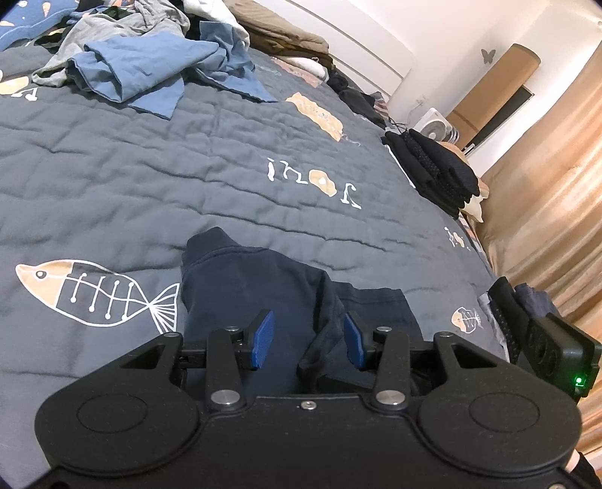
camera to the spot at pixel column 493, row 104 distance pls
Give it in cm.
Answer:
roughly 146.7 cm
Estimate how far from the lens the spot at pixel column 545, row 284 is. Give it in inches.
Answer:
roughly 43.1 in
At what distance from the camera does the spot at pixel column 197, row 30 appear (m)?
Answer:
roughly 0.567 m
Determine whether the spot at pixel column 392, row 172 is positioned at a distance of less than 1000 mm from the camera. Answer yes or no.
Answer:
yes
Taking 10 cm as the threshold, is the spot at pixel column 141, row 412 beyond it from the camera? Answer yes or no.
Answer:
no
